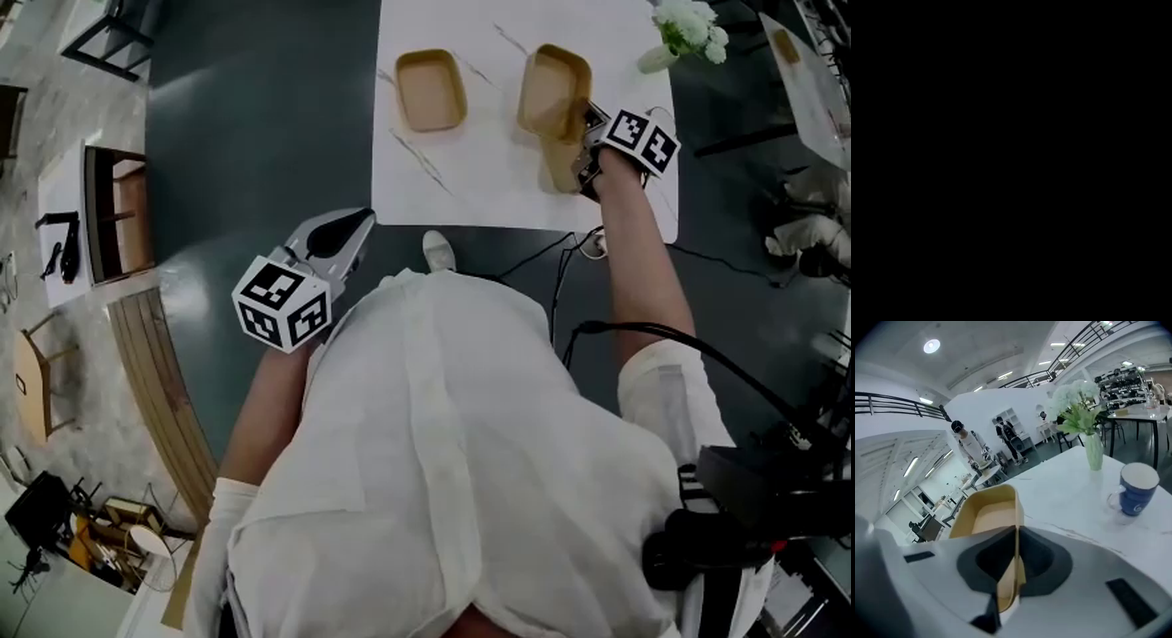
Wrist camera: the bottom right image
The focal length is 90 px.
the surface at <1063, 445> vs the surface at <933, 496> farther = surface at <933, 496>
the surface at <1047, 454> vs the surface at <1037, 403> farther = surface at <1037, 403>
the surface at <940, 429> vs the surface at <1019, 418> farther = surface at <1019, 418>
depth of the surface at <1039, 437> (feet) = 11.9
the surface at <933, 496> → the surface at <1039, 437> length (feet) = 21.1
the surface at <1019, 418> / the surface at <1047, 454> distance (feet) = 6.5
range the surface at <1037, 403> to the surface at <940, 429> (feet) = 12.0
